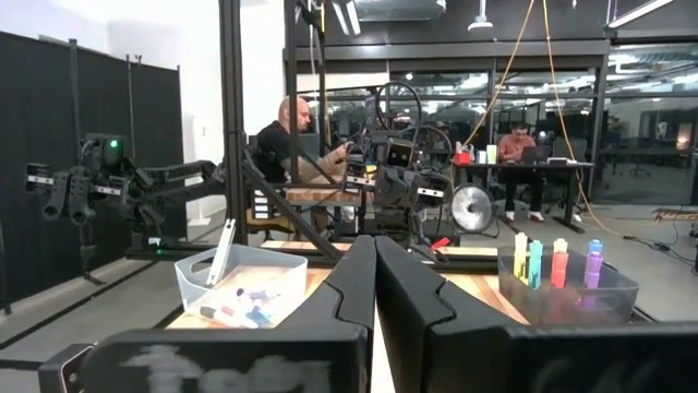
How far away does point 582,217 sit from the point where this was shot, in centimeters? 451.2 centimeters
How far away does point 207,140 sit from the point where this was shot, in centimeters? 371.9 centimeters
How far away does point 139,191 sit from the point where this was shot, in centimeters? 80.0 centimeters
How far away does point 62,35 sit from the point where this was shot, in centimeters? 280.3 centimeters
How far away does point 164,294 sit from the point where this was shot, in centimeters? 258.5 centimeters
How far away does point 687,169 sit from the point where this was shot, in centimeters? 428.1 centimeters
